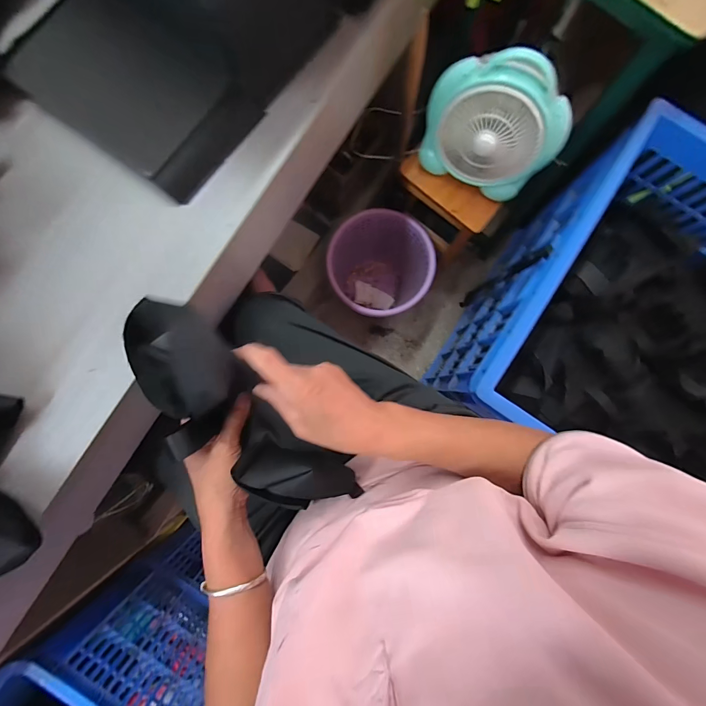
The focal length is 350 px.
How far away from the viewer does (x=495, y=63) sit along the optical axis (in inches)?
21.21

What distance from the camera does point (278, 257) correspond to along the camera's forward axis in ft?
3.022

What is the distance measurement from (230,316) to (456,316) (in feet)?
2.677

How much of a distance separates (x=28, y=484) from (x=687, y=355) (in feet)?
3.635

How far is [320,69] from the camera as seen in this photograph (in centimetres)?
44.0

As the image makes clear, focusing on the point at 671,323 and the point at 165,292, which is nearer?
the point at 165,292

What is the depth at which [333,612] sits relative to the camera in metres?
0.259

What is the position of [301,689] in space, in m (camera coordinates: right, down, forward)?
(-0.034, 0.221, 0.228)

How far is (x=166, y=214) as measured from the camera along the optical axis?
1.383 feet

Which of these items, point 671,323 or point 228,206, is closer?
point 228,206

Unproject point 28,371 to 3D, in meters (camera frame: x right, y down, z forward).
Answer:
(-0.360, 0.021, 0.384)

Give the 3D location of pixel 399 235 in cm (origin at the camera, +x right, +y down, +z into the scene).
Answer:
(12.8, -32.0, 94.6)

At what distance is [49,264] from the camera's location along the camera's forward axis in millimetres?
400

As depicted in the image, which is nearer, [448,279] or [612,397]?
[612,397]

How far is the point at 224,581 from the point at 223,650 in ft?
0.192

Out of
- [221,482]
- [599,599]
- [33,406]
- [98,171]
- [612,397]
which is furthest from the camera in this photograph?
[612,397]

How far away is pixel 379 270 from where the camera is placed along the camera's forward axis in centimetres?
116.8

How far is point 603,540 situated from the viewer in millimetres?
181

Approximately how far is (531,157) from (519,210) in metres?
0.388

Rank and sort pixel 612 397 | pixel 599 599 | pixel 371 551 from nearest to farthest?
1. pixel 599 599
2. pixel 371 551
3. pixel 612 397

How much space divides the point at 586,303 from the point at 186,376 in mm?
782

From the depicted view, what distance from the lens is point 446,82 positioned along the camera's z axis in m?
0.587

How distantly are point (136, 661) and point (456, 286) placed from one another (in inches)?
47.53
